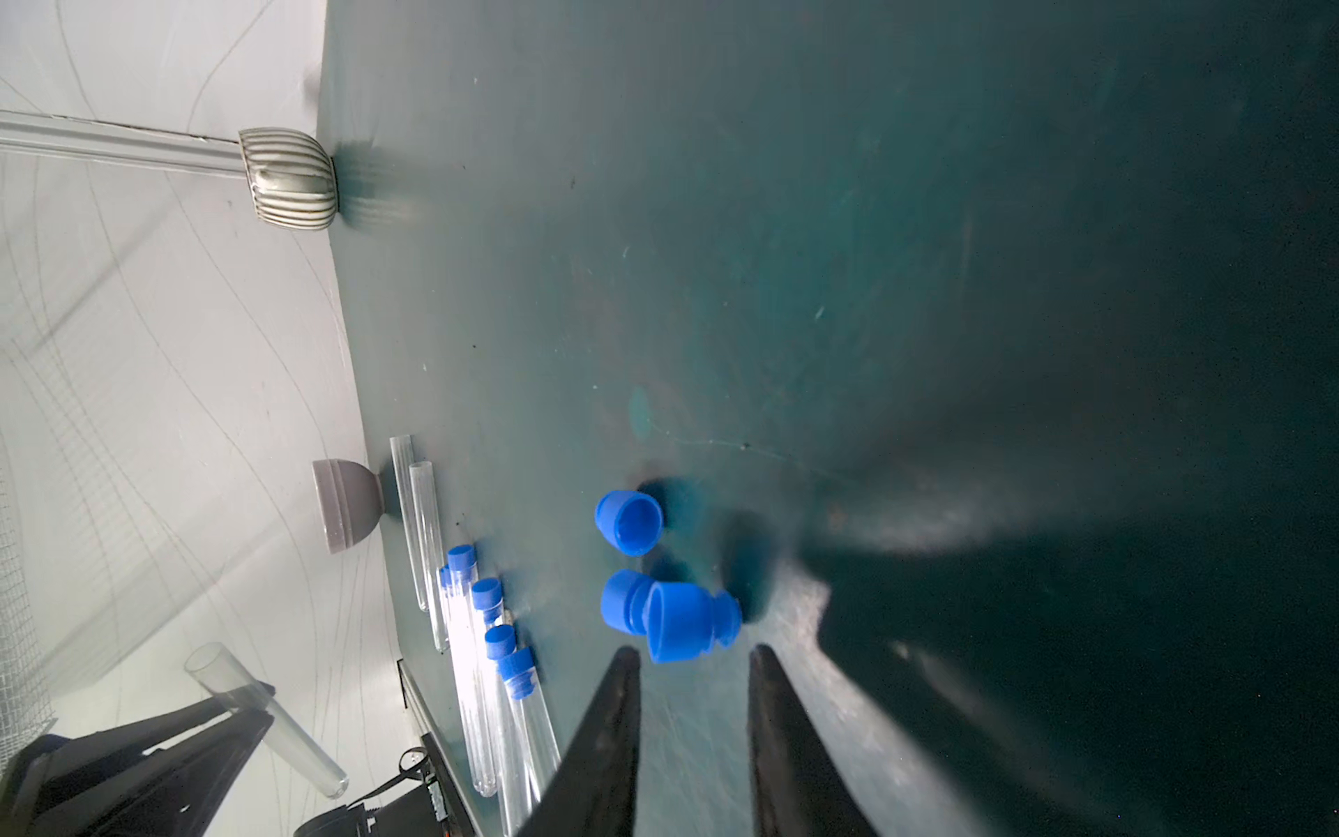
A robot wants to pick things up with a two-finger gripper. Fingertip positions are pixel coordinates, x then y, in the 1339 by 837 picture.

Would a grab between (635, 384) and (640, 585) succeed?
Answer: No

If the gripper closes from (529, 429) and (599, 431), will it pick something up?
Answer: No

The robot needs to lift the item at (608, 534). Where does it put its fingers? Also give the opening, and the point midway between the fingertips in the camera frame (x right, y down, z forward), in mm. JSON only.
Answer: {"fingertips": [[590, 481], [704, 500]], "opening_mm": 58, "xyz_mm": [-13, 22, 138]}

